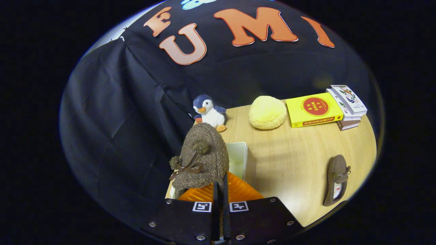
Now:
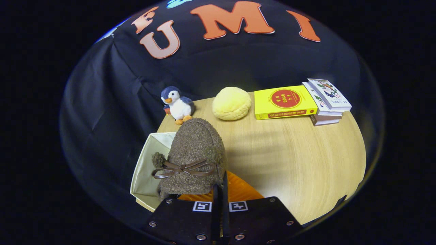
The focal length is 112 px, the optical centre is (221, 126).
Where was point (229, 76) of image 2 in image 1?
[258, 84]
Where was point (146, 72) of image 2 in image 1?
[168, 80]
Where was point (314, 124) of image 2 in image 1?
[341, 129]
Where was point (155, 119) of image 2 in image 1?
[179, 127]
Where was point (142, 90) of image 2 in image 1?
[165, 98]
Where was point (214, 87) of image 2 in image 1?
[243, 96]
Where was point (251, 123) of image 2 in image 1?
[287, 131]
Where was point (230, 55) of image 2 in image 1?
[258, 63]
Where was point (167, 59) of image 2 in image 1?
[192, 66]
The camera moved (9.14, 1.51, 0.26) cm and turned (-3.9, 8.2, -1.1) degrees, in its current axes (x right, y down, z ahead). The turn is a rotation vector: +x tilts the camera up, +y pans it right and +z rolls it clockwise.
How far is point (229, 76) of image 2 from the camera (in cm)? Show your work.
Match in image 1: (258, 84)
Lens distortion: too large to triangulate
Depth: about 59.1 cm
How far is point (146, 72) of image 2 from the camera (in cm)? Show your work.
Match in image 1: (168, 80)
Lens distortion: too large to triangulate
Depth: about 63.6 cm
